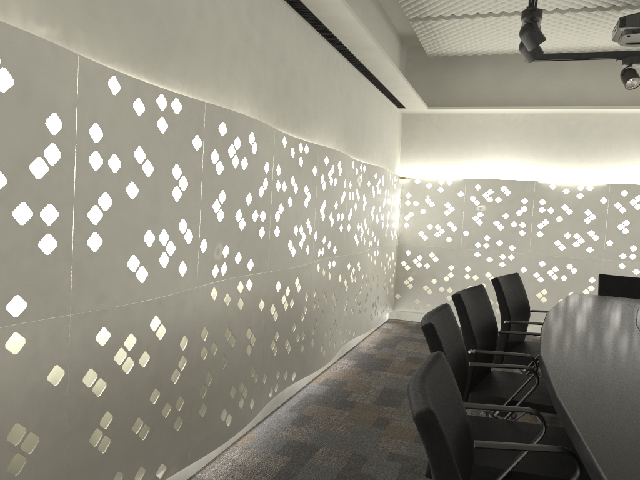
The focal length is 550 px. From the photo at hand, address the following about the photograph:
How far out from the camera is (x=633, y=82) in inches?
130

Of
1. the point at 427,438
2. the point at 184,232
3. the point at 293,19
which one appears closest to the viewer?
the point at 427,438

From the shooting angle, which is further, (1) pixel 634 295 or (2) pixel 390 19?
(2) pixel 390 19

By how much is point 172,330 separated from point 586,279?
13.4 feet

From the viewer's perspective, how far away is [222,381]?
2186 mm

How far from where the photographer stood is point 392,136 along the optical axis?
198 inches

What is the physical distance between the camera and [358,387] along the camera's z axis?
3.32 m

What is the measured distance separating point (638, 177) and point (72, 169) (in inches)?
188

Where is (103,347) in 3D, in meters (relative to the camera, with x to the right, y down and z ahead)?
(-0.59, 0.30, 1.52)

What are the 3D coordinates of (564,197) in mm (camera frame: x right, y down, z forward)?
(2139, -369, 4845)

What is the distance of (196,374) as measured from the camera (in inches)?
79.1

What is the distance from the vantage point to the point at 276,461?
2.31m

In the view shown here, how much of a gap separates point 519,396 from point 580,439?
1132 millimetres

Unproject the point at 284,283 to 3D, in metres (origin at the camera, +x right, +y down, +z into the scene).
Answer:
(-0.17, 0.21, 2.69)

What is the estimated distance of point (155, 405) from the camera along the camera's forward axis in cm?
179

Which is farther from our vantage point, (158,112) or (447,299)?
(447,299)

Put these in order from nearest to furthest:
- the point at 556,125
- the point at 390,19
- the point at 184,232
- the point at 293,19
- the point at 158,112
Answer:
the point at 158,112
the point at 184,232
the point at 293,19
the point at 390,19
the point at 556,125

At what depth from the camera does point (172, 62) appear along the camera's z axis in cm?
184

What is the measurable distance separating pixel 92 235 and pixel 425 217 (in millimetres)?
4043

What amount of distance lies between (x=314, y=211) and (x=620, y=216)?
306 centimetres

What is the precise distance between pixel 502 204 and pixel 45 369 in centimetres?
437

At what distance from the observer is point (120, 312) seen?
1.56 meters
